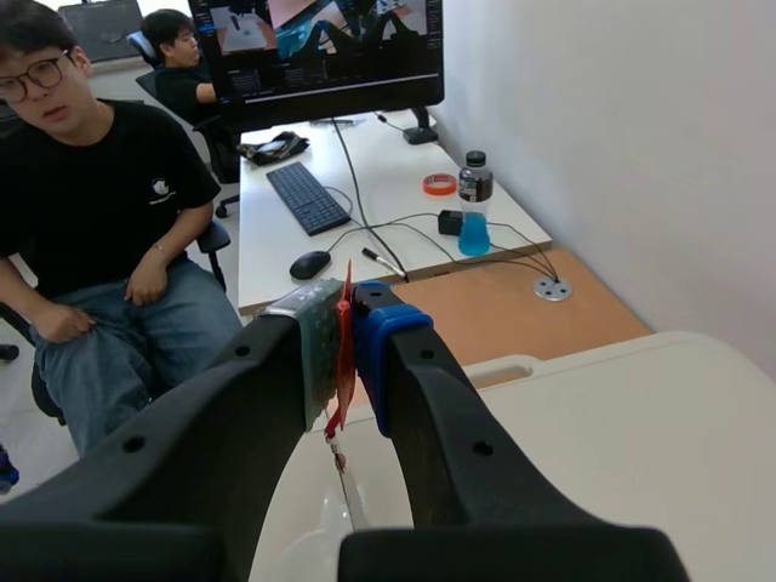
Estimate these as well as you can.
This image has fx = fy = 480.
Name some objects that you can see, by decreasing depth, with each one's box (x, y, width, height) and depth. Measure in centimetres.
black office chair: [127, 32, 112, 186], 240.1 cm
black office chair: [0, 222, 230, 204], 131.3 cm
orange tape roll: [423, 173, 34, 23], 126.5 cm
black keyboard: [267, 162, 83, 74], 124.5 cm
black monitor: [189, 0, 255, 131], 118.2 cm
black power adapter: [438, 210, 25, 26], 107.1 cm
black computer mouse: [290, 251, 41, 29], 101.3 cm
plastic bottle: [458, 150, 35, 106], 91.8 cm
black eyeglasses: [0, 51, 70, 53], 85.2 cm

